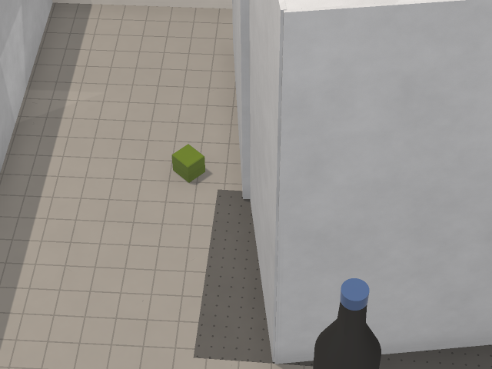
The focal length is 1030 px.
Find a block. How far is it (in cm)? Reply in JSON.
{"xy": [188, 163], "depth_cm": 157.6}
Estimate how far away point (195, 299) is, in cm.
144.8
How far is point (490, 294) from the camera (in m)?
1.31
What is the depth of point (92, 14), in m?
1.88
